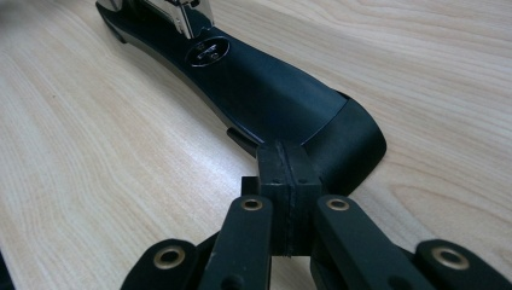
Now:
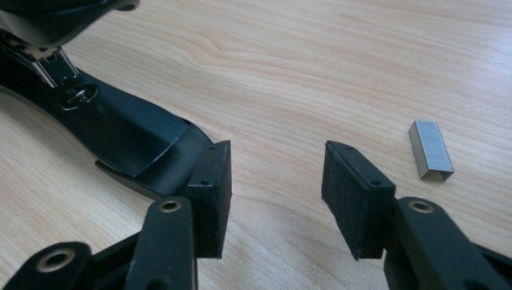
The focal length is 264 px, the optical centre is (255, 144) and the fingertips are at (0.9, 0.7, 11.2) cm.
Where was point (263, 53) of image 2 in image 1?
[422, 10]
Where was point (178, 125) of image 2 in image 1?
[333, 98]
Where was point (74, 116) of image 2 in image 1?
[204, 74]
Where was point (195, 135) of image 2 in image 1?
[356, 113]
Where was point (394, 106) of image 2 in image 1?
out of view
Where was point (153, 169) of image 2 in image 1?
[308, 148]
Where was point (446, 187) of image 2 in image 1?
out of view
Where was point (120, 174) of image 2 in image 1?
[258, 148]
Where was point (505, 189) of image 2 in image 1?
out of view
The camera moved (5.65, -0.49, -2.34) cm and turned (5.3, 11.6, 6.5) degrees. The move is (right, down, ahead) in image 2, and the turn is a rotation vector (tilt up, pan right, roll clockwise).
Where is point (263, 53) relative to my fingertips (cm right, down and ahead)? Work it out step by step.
In image 1: (422, 10)
Lens distortion: small
With the camera's turn undone = (422, 10) rotated by (-5.3, -11.6, -6.5) degrees = (338, 37)
Shift in x = 338 - 263 = 75 px
Pixels from centre = 338 - 255 = 83 px
Depth = (focal length · move right - pixels from centre · move ahead) / shift = (264 · 5.65 - 83 · (-2.34)) / 75 = (1491.6 - (-194.22)) / 75 = 1685.82 / 75 = 22.5 cm
Right of the camera = (x - centre x) · depth / focal length = (263 - 255) · 22.5 / 264 = 0.7 cm
Down from the camera = (y - centre y) · depth / focal length = (53 - 144) · 22.5 / 264 = -7.8 cm
Offset = (right, down, depth) - fingertips = (0.7, -7.8, 22.5) - (0.9, 0.7, 11.2) = (-0.2, -8.5, 11.3) cm
Between the fingers? no
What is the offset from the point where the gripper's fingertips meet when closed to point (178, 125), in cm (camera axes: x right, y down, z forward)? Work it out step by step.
In image 1: (333, 98)
Lens distortion: small
With the camera's turn undone = (333, 98) rotated by (-5.3, -11.6, -6.5) degrees = (273, 119)
Shift in x = 273 - 178 = 95 px
Pixels from centre = 273 - 255 = 18 px
Depth = (focal length · move right - pixels from centre · move ahead) / shift = (264 · 5.65 - 18 · (-2.34)) / 95 = (1491.6 - (-42.12)) / 95 = 1533.72 / 95 = 16.1 cm
Right of the camera = (x - centre x) · depth / focal length = (178 - 255) · 16.1 / 264 = -4.7 cm
Down from the camera = (y - centre y) · depth / focal length = (125 - 144) · 16.1 / 264 = -1.2 cm
Offset = (right, down, depth) - fingertips = (-4.7, -1.2, 16.1) - (0.9, 0.7, 11.2) = (-5.6, -1.9, 4.9) cm
Between the fingers? no
